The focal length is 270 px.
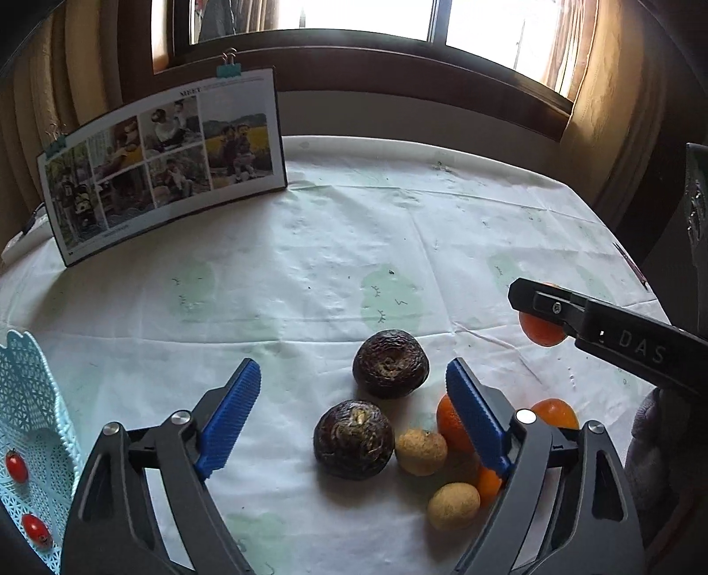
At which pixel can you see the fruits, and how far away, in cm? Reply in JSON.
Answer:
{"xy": [390, 369], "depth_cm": 13.9}

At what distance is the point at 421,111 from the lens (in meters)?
0.549

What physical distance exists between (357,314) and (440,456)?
0.106 metres

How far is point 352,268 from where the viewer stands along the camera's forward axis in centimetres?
21.1

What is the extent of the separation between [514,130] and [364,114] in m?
0.439

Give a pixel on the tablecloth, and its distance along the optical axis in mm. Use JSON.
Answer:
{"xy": [309, 247], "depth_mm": 222}

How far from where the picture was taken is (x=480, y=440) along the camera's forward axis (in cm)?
7.5

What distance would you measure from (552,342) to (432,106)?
644 mm

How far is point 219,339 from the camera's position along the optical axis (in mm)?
161

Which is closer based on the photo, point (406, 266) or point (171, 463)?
point (171, 463)

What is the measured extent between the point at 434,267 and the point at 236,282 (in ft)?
0.523

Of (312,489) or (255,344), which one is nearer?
(312,489)

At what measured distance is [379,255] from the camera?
22.3 cm

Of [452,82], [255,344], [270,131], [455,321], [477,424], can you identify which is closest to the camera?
[477,424]

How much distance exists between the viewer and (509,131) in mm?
578

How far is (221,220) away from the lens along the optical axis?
0.240 metres

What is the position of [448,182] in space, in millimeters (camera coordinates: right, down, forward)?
(129, -143, 326)

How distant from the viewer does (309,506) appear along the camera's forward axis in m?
0.104

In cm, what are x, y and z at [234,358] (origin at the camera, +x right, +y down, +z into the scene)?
(-7.3, 4.2, 15.4)
